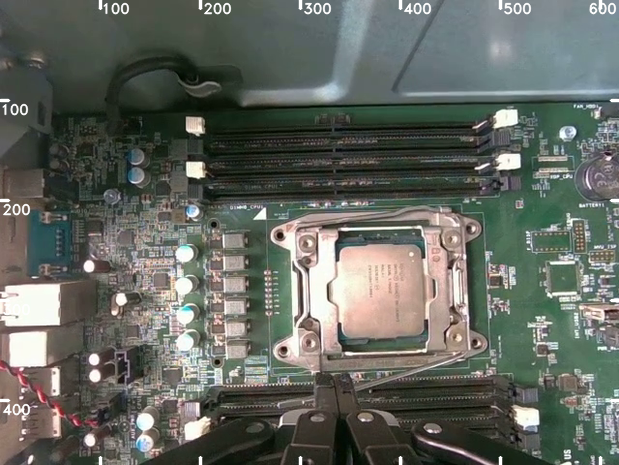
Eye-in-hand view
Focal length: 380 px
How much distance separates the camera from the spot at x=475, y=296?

Approximately 18.7 cm

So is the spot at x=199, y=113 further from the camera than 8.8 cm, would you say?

Yes

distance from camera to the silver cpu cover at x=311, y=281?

Approximately 18.0 cm

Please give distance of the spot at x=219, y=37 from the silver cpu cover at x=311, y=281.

Approximately 10.8 cm

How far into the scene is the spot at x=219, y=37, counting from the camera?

Approximately 13.8 cm

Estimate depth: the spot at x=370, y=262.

Approximately 17.9 cm

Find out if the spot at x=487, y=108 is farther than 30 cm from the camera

No

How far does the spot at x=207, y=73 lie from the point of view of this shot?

Approximately 16.2 cm

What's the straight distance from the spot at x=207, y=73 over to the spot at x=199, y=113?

Approximately 3.0 cm

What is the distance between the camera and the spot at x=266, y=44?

Approximately 14.4 cm

